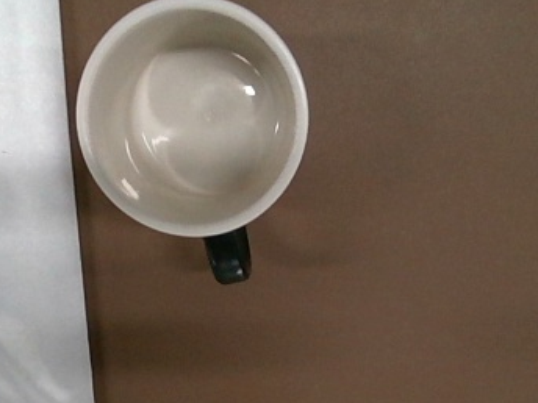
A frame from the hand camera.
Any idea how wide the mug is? approx. 9.6 centimeters
